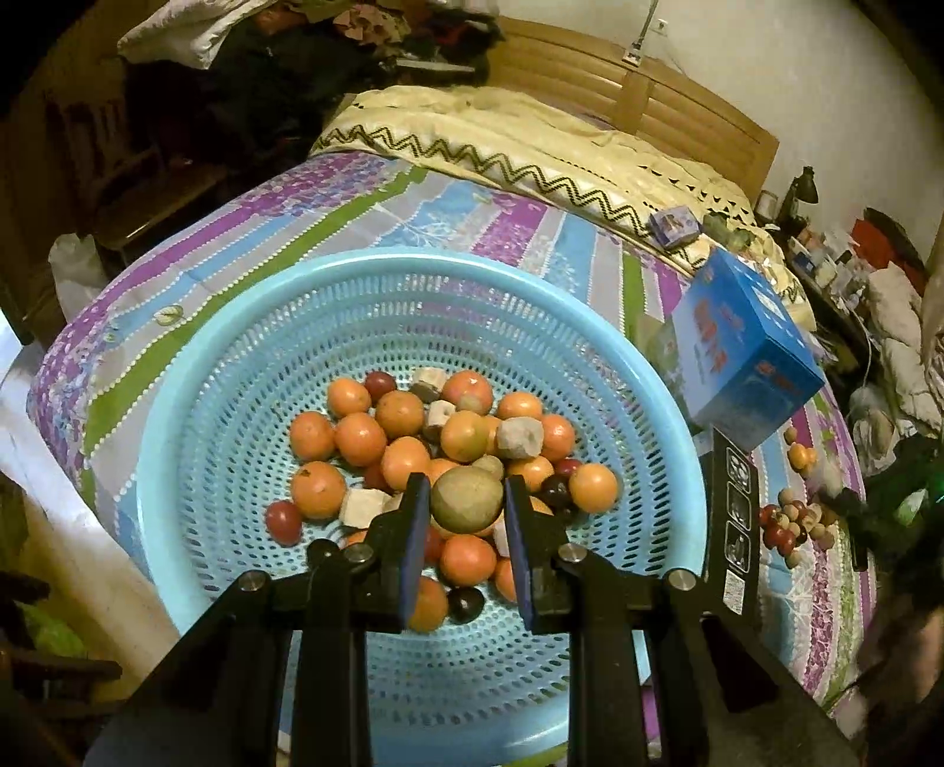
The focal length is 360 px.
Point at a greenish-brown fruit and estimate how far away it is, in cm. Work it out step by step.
Location: (466, 499)
Edges: (466, 466), (466, 534)
Span in pixels = 534 - 466 = 68 px
Real span ~ 2.3 cm
Distance = focal length * real span / span in pixels = 360 * 2.3 / 68 = 12.2 cm
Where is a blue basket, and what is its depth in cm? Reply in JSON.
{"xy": [207, 413], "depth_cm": 18.4}
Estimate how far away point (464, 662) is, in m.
0.19
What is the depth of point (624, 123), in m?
1.19
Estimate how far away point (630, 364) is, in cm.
26.3
